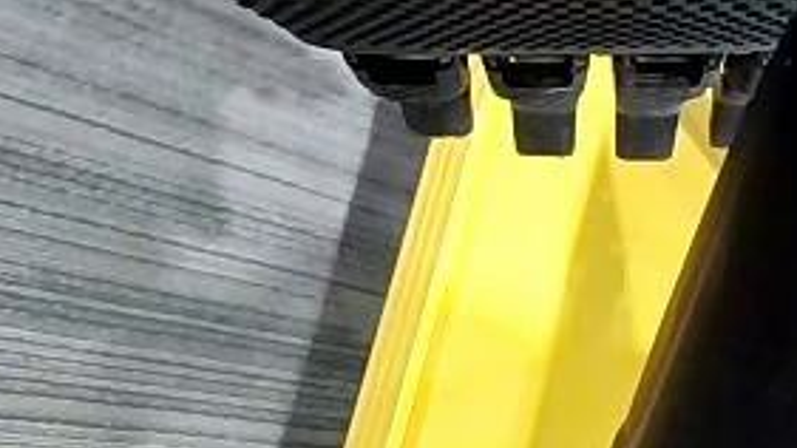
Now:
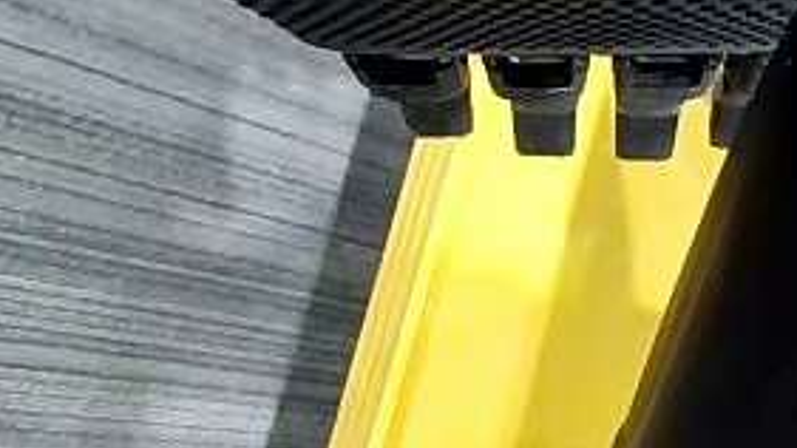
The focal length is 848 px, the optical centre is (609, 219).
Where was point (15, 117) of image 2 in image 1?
[19, 171]
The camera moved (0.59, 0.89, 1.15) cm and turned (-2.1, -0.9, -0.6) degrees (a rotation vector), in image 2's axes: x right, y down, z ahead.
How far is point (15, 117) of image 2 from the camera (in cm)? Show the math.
Same point in image 1: (19, 171)
Lens distortion: small
Corrected for the turn = (19, 171) rotated by (2.1, 0.9, 0.6) degrees = (38, 134)
Disparity in x = 38 - 15 = 23 px
Pixels from centre = 38 - 609 = -571 px
Depth = (focal length * move right - pixels from centre * move ahead) / disparity = (848 * 0.59 - (-571) * 1.15) / 23 = (500.32 - (-656.65)) / 23 = 1156.97 / 23 = 50.3 cm
